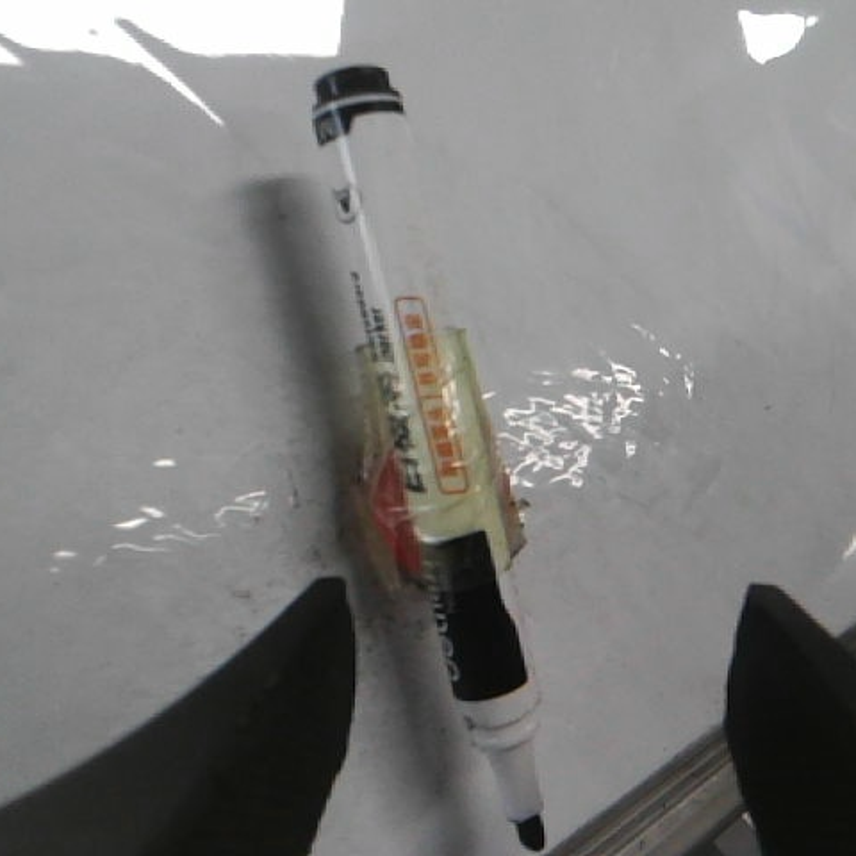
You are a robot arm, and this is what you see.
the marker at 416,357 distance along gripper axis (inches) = 1.5
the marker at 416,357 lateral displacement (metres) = left 0.021
